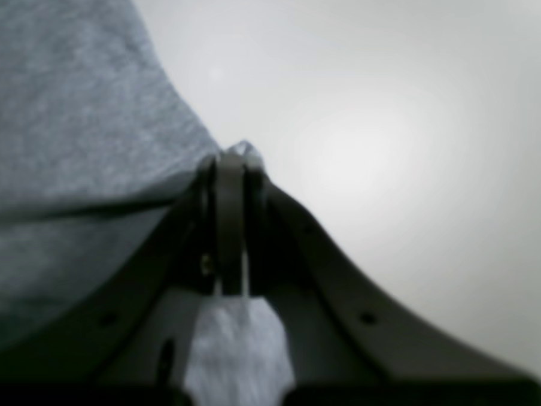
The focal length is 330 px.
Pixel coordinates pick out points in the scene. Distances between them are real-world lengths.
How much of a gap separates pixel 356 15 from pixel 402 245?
13.5cm

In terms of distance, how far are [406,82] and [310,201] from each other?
0.098 metres

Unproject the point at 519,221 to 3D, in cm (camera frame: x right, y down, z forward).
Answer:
(15.5, 1.1, 21.8)

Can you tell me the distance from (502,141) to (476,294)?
100 millimetres

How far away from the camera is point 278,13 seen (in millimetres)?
180

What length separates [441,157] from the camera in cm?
20.5

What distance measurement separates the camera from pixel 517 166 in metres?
0.224

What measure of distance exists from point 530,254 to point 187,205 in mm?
226

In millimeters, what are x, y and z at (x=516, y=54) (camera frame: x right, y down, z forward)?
(166, -101, 236)

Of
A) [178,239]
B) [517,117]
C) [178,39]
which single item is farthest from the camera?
[517,117]

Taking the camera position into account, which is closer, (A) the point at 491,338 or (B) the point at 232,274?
(B) the point at 232,274

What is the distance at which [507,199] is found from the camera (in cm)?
21.8

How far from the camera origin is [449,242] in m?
0.199

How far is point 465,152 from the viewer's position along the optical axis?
8.32 inches

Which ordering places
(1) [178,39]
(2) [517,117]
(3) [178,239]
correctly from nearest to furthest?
1. (3) [178,239]
2. (1) [178,39]
3. (2) [517,117]

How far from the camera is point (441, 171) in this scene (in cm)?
20.3

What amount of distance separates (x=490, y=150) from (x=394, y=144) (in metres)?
0.071

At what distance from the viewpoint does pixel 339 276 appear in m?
0.069

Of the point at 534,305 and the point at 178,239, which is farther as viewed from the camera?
the point at 534,305

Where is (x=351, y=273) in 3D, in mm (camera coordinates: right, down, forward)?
(17, 15, 71)

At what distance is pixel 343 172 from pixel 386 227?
38 millimetres

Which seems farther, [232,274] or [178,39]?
[178,39]

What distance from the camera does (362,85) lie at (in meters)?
0.192
